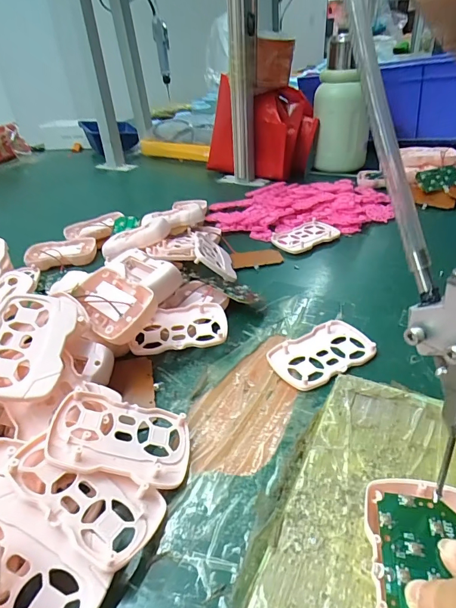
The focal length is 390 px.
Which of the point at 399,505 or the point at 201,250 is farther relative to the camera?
the point at 201,250

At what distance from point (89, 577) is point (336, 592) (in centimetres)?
12.1

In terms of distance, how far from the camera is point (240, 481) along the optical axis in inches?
9.86

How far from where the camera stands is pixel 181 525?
23.0 cm

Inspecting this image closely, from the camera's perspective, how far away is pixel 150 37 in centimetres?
118.1

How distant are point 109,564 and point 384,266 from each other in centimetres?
39.7

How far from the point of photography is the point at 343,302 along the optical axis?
15.98 inches

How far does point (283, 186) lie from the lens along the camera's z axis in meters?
0.66

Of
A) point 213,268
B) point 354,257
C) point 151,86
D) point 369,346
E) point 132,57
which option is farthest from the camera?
point 151,86

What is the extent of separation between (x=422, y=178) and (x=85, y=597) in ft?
2.11

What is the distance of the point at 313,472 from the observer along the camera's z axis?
8.94 inches

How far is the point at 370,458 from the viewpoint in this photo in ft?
0.76

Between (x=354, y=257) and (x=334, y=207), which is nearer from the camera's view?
(x=354, y=257)

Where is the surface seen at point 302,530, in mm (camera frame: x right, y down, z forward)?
(38, 116, 201)

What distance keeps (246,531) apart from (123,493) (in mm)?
76

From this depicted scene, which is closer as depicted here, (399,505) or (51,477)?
(399,505)

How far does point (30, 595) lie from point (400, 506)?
0.18 meters

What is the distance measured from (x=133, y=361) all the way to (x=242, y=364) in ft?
0.31

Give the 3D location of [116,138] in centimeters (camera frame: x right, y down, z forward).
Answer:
(-24.4, -36.0, 85.8)

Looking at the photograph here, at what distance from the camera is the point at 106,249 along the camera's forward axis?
0.49 meters

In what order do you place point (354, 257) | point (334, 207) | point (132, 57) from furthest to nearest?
point (132, 57), point (334, 207), point (354, 257)

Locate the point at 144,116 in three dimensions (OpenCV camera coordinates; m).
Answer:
(-0.199, -0.448, 0.942)

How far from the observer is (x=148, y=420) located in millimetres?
274
